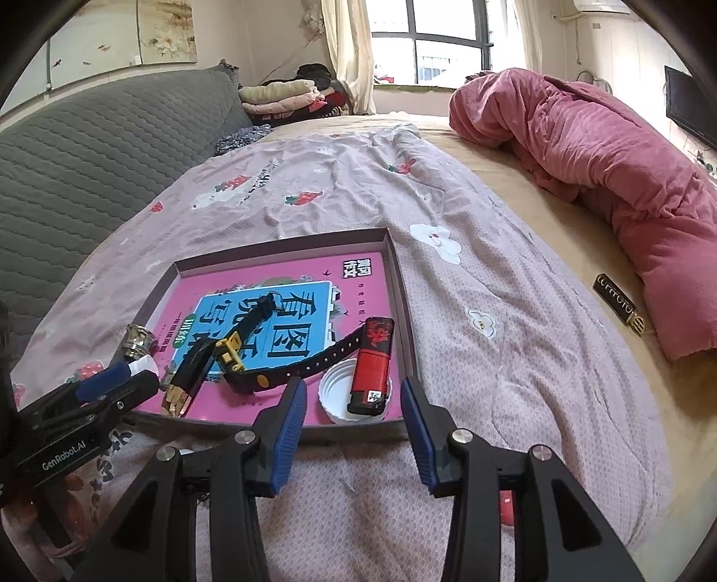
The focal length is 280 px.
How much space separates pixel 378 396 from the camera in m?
0.16

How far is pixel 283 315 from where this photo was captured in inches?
10.43

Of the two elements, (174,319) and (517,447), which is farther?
(174,319)

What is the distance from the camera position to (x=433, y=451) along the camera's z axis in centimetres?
7.3

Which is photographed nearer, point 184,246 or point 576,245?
point 576,245

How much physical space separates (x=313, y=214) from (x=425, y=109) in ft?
8.74

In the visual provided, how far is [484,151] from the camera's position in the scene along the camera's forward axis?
27.59 inches

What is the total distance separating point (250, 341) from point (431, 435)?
0.683ft

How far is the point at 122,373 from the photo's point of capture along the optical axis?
6.63 inches

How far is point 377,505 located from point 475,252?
0.993 ft

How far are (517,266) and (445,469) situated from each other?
0.907ft

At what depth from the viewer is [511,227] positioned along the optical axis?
0.37 m

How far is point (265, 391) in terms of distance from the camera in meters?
0.20

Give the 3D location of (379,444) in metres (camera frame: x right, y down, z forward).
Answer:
(0.017, 0.091, 0.176)

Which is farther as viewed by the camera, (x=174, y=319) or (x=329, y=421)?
(x=174, y=319)

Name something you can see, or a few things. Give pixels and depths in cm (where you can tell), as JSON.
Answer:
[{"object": "small black bar", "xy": [619, 305]}, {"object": "pink quilt", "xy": [605, 166]}, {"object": "red lighter", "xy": [374, 365], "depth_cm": 18.0}, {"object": "white cap", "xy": [336, 394], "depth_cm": 18.5}]

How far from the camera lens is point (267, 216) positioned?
1.405ft

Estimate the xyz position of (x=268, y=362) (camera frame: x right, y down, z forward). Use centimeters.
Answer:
(-7.6, 4.3, 22.7)
